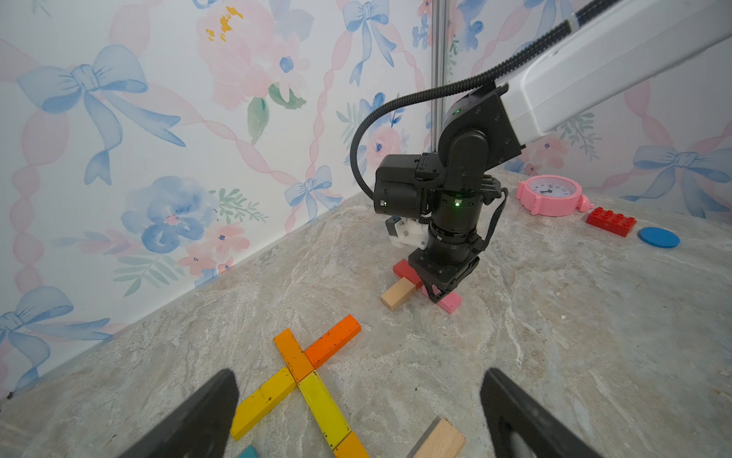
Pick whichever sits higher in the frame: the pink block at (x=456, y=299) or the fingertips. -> The pink block at (x=456, y=299).
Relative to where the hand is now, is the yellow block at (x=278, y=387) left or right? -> Left.
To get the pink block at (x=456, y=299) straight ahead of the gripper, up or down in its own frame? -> Down.
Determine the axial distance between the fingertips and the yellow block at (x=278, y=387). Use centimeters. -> ~16.0 cm.
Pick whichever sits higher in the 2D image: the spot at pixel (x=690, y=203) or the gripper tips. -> The spot at pixel (x=690, y=203).
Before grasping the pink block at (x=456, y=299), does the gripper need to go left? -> Nope.
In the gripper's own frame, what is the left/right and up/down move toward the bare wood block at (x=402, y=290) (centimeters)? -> Right: 7.2 cm; down: 19.7 cm.
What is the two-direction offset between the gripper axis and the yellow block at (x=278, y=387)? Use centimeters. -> Left: 11.2 cm; down: 24.6 cm.
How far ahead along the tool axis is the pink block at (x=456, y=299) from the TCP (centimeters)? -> ~26.4 cm.
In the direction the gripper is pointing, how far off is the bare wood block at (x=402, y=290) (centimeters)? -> ~29.2 cm.
